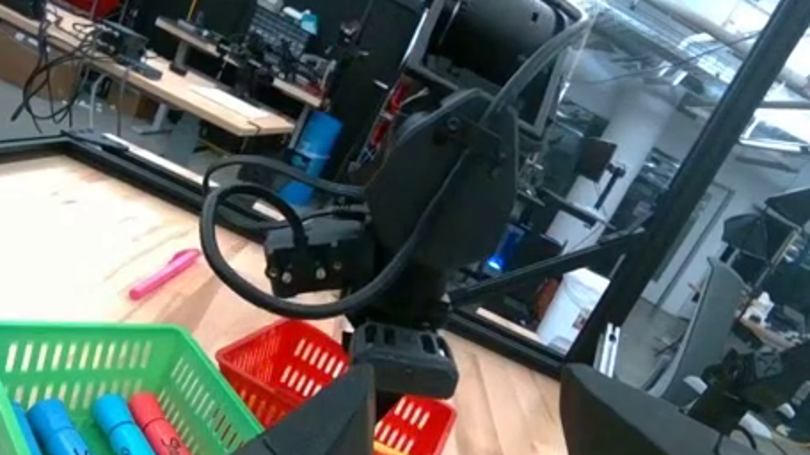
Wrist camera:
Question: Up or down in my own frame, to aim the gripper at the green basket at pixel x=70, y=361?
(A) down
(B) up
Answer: A

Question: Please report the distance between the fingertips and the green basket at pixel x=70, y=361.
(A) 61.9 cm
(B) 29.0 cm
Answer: B

